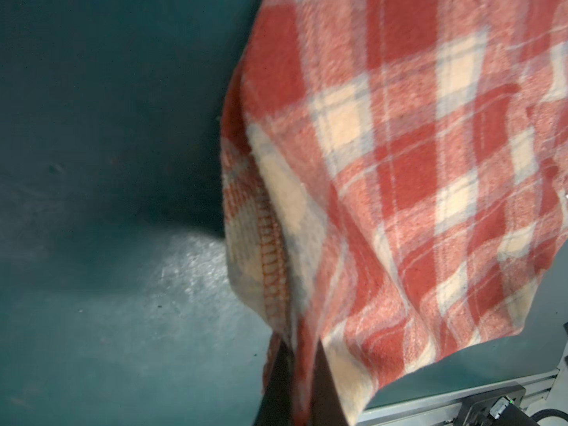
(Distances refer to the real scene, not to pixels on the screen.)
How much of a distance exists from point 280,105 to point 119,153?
7.1 centimetres

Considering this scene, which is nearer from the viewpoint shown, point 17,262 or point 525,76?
point 17,262

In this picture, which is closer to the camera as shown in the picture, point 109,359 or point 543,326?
point 109,359

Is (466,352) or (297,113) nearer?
(297,113)

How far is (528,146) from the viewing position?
8.54 inches

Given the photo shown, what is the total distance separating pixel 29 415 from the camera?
126 millimetres

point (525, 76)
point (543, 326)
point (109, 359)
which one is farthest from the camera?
point (543, 326)

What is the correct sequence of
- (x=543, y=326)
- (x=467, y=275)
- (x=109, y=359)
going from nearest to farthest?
(x=109, y=359), (x=467, y=275), (x=543, y=326)

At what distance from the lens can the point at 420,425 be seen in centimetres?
30.4

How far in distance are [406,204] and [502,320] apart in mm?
239

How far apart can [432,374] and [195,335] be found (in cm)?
27.6

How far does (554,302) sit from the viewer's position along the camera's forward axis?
401 mm

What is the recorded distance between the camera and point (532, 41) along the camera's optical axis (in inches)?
6.86

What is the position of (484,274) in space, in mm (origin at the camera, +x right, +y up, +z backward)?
(199, -57, -253)

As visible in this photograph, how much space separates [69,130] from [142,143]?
2.4cm

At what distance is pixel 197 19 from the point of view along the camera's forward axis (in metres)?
0.11

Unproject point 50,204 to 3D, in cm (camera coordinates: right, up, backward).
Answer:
(-9.1, 0.3, -10.8)

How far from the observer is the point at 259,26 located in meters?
0.11

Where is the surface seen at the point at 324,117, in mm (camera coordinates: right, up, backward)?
(20, 44, -128)

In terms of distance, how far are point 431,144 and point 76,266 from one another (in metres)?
0.20

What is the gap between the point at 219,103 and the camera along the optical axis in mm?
121

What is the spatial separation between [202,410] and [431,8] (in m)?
0.25

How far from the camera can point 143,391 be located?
0.15 m
